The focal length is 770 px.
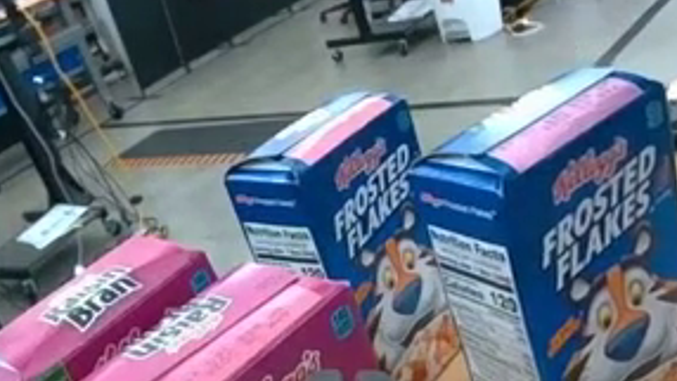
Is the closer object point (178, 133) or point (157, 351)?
point (157, 351)

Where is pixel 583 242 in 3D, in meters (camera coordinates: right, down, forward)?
(0.073, 0.016, 0.237)

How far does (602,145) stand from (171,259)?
13.3 cm

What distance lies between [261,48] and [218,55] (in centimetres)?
36.2

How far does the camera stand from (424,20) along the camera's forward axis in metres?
4.540

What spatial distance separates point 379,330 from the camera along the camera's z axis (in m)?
0.307

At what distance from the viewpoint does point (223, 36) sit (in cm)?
576.1

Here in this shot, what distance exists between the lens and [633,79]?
0.813 ft

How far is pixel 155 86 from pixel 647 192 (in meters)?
5.461

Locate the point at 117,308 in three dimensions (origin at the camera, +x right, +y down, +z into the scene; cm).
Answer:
(-6.4, 3.4, 21.6)

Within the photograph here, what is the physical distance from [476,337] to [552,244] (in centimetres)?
4.5

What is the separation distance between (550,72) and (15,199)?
2.767 metres

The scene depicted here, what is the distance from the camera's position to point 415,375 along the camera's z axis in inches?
12.80

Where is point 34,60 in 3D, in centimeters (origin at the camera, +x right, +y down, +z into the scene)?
(-133.1, -56.8, 332.3)

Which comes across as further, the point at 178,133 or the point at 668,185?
the point at 178,133

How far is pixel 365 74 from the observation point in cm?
439.9

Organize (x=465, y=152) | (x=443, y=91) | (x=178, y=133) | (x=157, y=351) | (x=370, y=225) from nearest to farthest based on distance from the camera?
(x=157, y=351)
(x=465, y=152)
(x=370, y=225)
(x=443, y=91)
(x=178, y=133)

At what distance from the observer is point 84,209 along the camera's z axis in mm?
3360

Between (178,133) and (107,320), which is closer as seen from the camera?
(107,320)

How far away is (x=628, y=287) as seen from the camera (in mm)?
252

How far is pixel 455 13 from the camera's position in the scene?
4.222 metres

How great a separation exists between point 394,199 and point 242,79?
4899 millimetres

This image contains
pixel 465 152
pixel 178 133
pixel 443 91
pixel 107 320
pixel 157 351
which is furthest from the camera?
pixel 178 133
